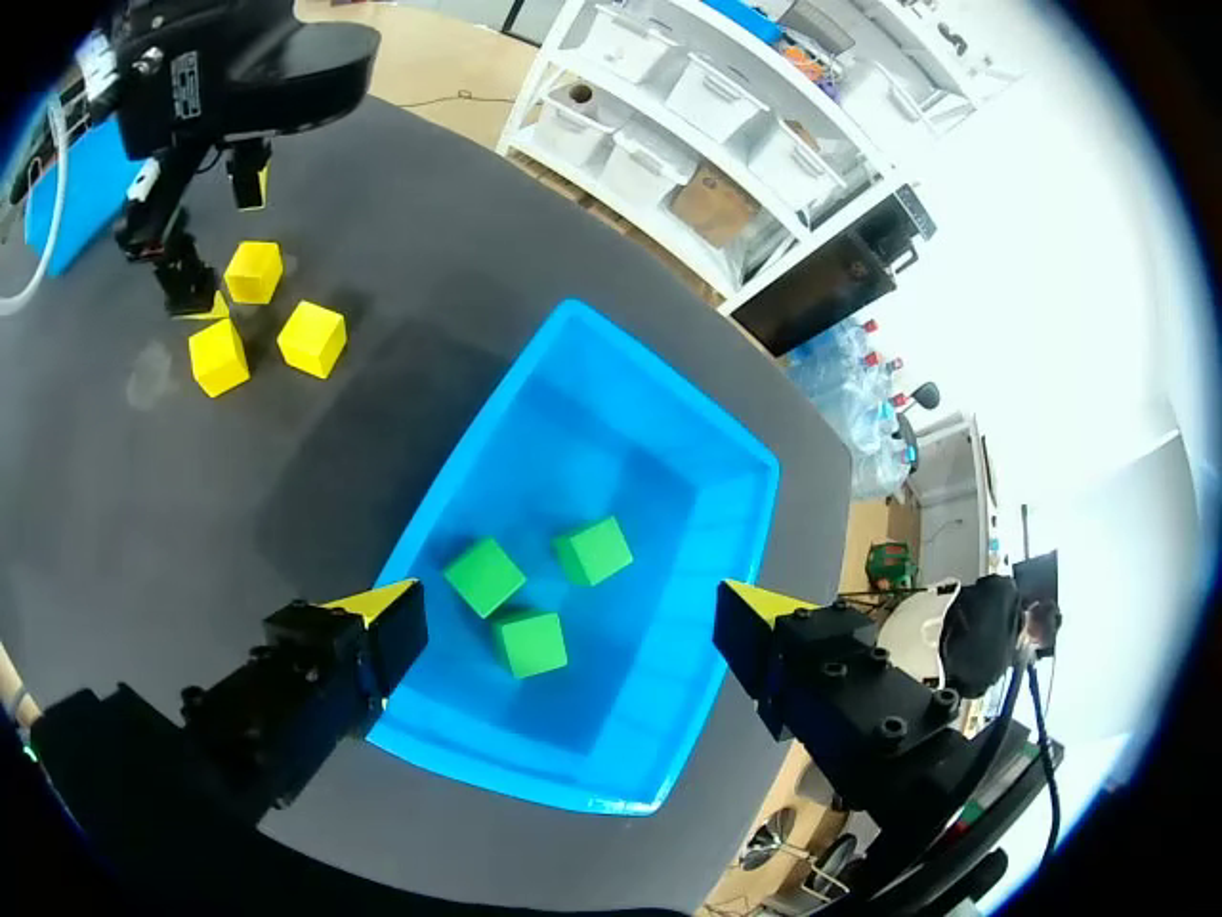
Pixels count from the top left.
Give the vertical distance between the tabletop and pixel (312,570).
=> About 0 millimeters
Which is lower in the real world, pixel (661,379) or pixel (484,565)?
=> Pixel (484,565)
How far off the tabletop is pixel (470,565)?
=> About 31 millimeters
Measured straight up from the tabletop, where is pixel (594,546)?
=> About 38 millimeters
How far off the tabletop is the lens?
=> About 229 millimeters
